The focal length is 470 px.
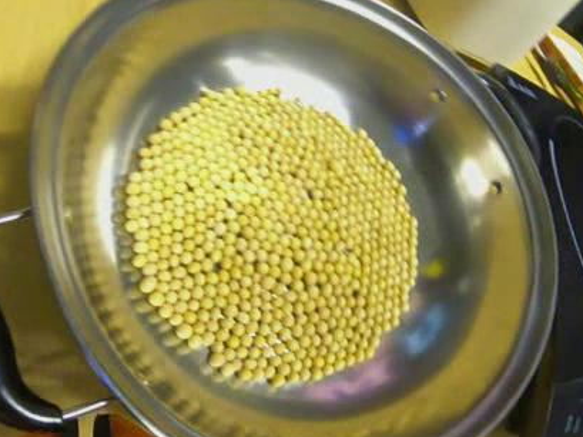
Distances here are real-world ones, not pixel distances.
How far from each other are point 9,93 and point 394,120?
234 mm

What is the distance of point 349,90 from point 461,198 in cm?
10.4

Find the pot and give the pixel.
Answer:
(294, 227)

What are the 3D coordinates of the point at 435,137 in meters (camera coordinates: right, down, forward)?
(0.099, -0.057, 0.289)

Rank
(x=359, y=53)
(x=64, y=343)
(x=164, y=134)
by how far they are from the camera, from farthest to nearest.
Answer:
(x=359, y=53)
(x=164, y=134)
(x=64, y=343)

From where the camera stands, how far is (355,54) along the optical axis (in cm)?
26.9

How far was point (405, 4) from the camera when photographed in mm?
454

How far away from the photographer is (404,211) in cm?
27.5

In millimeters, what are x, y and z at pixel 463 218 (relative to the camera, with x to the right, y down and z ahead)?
(115, 0, 284)

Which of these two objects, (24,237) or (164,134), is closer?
(24,237)

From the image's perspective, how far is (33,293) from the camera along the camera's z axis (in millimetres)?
175

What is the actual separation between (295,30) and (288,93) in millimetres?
42

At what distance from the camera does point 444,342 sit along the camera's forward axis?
0.244 meters

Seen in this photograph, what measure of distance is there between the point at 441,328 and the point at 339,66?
18.0 centimetres

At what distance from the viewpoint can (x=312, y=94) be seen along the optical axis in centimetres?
27.1

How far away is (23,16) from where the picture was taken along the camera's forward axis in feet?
0.776

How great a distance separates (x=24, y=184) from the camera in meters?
0.194

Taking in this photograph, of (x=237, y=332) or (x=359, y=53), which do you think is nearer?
(x=237, y=332)
